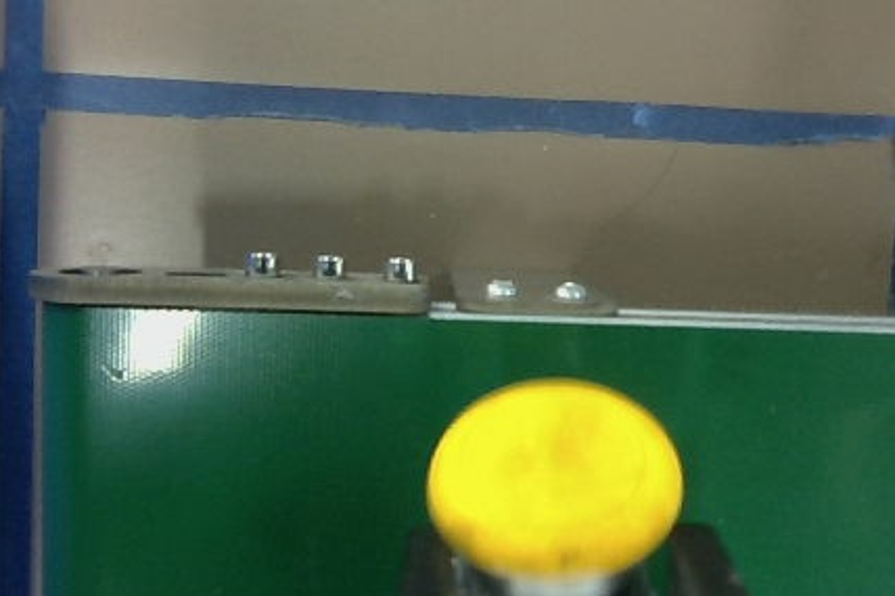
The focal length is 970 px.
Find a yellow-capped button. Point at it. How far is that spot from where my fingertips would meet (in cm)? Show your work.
Where the fingertips would meet: at (557, 585), depth ≈ 16.0 cm
Yellow-capped button: at (553, 479), depth ≈ 15.6 cm
Ahead = object depth − fingertip depth = 15.6 − 16.0 = -0.4 cm
Right of the fingertips ≈ -0.1 cm
Down from the fingertips ≈ -1.9 cm
Total distance = √(ahead² + right² + down²) = √((-0.4)² + (-0.1)² + (-1.9)²) = 1.9 cm
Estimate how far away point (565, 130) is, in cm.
26.4
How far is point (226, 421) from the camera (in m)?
0.196
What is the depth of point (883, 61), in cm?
26.7
